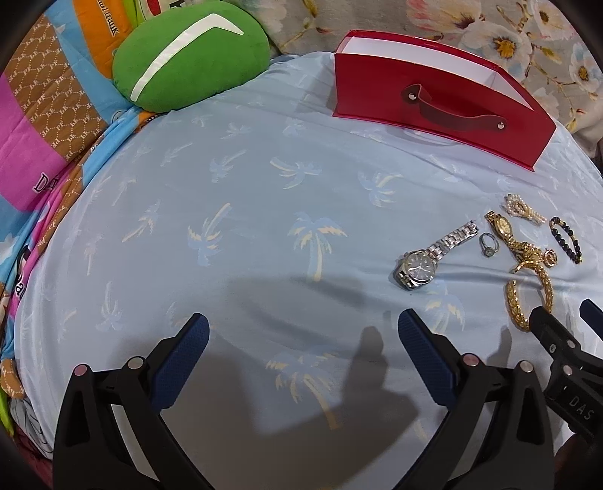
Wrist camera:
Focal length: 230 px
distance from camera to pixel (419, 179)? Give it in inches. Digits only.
7.7
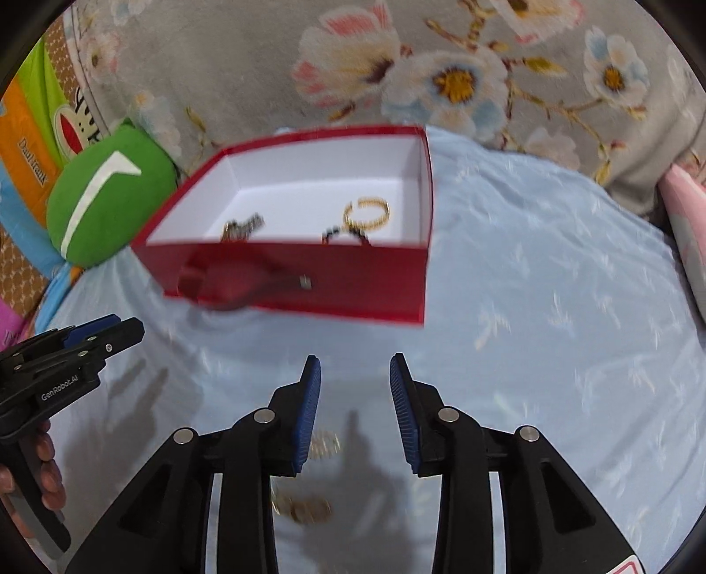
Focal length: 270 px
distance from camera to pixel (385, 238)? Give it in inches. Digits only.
12.1
